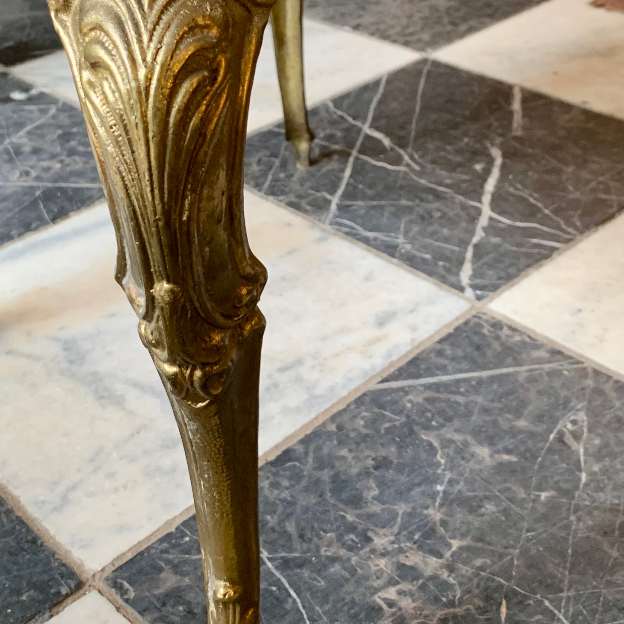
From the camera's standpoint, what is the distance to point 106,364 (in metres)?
0.81

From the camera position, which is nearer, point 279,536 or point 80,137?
point 279,536

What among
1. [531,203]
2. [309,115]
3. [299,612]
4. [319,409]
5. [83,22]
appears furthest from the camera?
[309,115]

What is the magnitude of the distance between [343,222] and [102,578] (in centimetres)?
48

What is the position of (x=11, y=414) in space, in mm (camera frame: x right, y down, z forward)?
(-247, 84, 765)

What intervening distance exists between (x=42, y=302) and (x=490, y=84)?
2.23 ft

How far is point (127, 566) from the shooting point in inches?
25.4

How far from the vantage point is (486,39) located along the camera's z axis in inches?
53.7

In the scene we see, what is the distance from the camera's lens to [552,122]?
3.80 ft

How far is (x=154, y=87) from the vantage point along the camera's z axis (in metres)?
0.34

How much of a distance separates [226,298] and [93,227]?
0.63 metres

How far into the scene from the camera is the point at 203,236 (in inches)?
14.8

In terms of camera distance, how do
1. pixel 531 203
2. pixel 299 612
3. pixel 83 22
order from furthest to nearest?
1. pixel 531 203
2. pixel 299 612
3. pixel 83 22

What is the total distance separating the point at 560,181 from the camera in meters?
1.04

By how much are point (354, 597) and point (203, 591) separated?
0.10 metres

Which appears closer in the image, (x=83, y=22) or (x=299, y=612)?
(x=83, y=22)

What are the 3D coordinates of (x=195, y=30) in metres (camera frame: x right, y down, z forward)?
(-0.04, -0.10, 0.34)

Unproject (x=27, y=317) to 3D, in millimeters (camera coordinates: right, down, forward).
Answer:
(-268, 5, 873)

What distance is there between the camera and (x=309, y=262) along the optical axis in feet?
3.06

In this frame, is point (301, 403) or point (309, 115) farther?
point (309, 115)

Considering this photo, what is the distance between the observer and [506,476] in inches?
27.7

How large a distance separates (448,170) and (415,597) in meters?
0.57

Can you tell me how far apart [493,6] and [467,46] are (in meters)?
0.17
